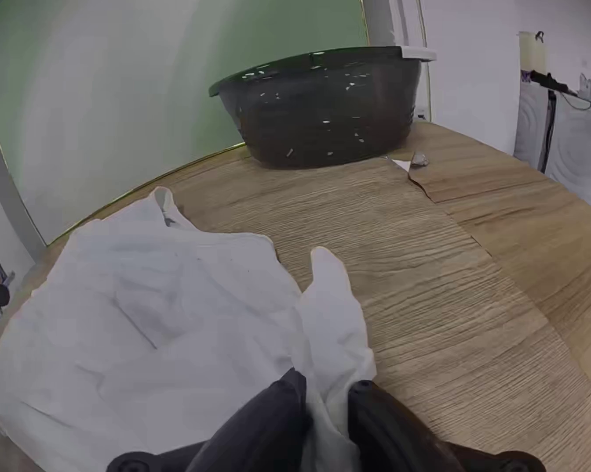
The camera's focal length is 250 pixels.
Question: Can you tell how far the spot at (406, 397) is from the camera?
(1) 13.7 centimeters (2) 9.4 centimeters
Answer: 2

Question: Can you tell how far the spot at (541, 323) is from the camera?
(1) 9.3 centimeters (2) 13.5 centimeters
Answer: 1

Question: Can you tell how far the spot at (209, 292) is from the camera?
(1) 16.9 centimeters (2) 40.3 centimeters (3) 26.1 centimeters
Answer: 1

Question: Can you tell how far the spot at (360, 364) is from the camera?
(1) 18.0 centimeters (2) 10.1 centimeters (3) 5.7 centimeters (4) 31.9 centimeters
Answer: 2

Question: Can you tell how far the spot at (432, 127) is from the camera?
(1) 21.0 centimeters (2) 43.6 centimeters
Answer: 2

